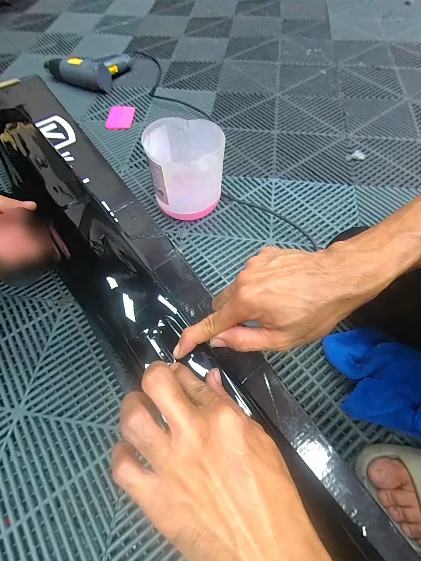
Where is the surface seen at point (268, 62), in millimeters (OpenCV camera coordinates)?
(215, -817, 1002)

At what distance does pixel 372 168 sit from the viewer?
2.281ft

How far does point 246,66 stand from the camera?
3.232 ft

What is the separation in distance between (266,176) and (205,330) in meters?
0.561

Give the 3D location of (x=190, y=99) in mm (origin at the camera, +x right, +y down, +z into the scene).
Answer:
(-65, -578, 858)

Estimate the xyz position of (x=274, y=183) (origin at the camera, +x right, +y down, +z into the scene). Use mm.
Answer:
(161, -244, 673)

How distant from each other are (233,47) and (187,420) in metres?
1.379

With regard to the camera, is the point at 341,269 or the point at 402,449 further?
the point at 402,449

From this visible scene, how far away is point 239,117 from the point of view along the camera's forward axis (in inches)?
32.55

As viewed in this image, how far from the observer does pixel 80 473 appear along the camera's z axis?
1.312ft

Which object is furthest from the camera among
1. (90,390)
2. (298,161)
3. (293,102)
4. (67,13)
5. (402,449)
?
(67,13)

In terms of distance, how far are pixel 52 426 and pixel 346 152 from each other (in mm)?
899

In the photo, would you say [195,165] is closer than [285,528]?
No

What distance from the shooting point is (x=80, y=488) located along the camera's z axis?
391 mm

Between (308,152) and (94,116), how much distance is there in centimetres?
67.3

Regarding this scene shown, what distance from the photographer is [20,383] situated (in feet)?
1.523

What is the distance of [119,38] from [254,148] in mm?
1000

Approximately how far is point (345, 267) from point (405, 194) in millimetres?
593

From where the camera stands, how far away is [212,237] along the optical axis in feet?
1.973

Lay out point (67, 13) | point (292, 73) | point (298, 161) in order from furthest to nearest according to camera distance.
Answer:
1. point (67, 13)
2. point (292, 73)
3. point (298, 161)

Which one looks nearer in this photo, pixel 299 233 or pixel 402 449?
pixel 402 449

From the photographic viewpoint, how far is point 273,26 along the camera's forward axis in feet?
3.830

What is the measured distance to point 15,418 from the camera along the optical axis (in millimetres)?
438
